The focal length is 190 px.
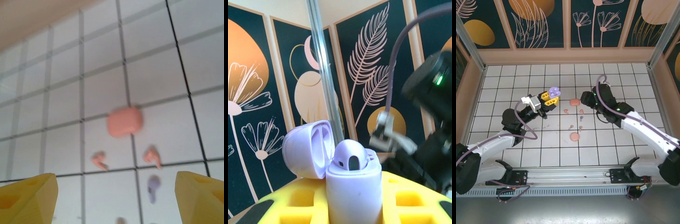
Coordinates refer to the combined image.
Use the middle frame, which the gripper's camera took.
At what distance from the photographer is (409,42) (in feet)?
2.224

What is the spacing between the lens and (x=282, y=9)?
76.3 centimetres

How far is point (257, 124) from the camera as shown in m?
0.616

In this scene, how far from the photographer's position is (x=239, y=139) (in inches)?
22.33

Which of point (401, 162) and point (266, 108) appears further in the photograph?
point (266, 108)

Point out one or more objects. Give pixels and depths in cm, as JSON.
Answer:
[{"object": "charging case", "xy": [354, 191], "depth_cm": 5.8}]

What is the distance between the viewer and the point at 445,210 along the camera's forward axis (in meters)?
0.057

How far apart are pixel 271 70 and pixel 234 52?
0.418 feet

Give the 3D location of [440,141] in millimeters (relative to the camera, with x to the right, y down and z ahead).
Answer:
(122, 36, 214)

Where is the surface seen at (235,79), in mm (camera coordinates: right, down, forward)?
(-315, -98, 579)

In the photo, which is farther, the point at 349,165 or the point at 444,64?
the point at 444,64

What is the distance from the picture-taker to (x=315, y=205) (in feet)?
0.213

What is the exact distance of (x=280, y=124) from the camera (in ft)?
2.255

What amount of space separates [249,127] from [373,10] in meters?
0.638

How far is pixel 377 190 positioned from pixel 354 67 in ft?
2.625

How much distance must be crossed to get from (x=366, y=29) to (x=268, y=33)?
0.385 m

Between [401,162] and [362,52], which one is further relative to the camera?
[362,52]

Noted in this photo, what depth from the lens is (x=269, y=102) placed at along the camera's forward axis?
661 millimetres
